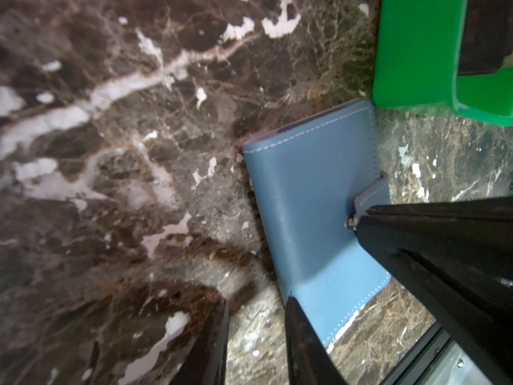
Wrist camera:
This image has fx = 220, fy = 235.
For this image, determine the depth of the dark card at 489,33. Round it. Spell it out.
Ten centimetres.
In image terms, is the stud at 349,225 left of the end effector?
No.
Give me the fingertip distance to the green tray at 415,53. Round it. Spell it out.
Thirteen centimetres.
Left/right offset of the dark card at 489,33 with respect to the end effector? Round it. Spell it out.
Right twelve centimetres.
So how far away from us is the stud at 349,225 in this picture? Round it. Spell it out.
Eleven centimetres.
